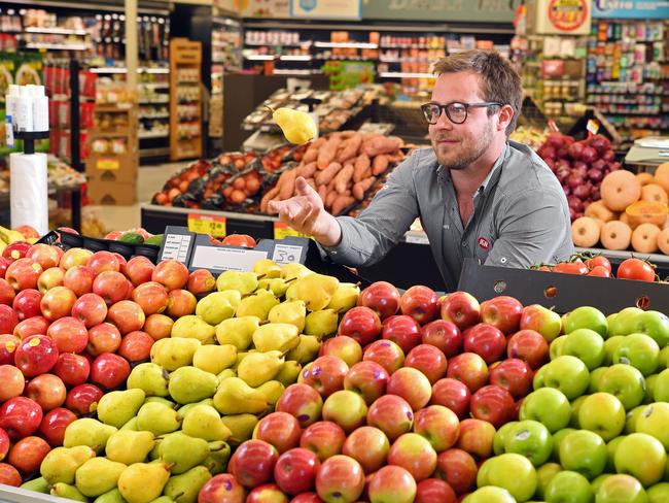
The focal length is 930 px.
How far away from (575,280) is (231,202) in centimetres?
353

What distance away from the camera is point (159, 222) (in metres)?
5.45

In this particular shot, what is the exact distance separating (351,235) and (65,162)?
225 inches

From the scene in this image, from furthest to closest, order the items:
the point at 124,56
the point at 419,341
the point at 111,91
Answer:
the point at 124,56 > the point at 111,91 > the point at 419,341

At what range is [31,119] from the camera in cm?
402

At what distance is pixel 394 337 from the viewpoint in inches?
76.6

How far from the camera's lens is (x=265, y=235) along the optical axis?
17.1 ft

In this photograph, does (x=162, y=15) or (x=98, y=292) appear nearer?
(x=98, y=292)

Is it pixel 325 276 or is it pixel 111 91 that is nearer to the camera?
pixel 325 276

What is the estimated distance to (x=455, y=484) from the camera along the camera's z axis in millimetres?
1595

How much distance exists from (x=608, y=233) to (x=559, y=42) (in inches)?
274

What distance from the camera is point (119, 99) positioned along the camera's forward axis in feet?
38.5

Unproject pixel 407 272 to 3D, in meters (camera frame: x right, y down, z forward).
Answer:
(0.35, 0.10, 4.52)

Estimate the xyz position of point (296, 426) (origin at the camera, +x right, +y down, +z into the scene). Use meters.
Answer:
(-0.07, 0.32, 1.69)

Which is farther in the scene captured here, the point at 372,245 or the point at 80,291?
the point at 372,245

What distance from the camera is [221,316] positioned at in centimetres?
222

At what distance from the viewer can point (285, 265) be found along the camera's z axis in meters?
2.47

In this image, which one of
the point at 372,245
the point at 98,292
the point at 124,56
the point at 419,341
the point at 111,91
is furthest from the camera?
the point at 124,56

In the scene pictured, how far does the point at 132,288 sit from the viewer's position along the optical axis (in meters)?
2.40

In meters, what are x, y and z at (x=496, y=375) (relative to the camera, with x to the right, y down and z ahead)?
(0.31, 0.24, 1.79)

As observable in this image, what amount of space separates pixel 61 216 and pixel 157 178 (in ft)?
20.6

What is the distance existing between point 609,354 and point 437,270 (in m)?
2.64

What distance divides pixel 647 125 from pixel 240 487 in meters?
12.8
